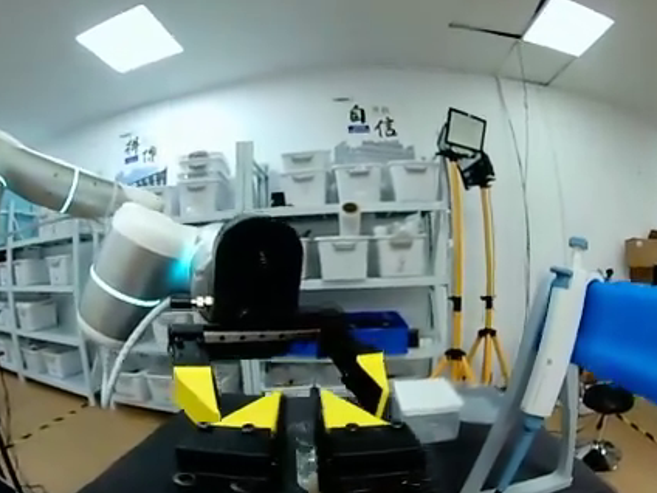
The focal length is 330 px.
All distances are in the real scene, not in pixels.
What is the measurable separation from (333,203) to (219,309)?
1.62m

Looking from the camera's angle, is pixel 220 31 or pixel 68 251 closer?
pixel 220 31

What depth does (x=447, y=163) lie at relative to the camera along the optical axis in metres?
1.74

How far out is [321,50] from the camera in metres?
2.19

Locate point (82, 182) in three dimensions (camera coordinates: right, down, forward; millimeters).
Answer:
(-489, -144, 515)

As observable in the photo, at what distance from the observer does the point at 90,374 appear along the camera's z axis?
1.92 metres

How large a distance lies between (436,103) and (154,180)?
2.42 m

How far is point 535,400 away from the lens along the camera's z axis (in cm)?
19.8

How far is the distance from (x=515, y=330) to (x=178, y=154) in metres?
3.08

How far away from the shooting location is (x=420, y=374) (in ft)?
6.91

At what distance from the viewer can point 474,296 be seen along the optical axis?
7.251 ft

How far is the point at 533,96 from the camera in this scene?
233.0 cm

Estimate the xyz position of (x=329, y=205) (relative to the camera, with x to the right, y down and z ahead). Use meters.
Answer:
(0.005, -0.231, 1.831)

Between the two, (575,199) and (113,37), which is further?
(575,199)

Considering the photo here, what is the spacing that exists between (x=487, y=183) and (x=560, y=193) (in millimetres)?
1098

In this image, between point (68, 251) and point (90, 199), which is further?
point (68, 251)

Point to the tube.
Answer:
(307, 464)

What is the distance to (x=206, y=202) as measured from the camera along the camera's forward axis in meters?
1.97
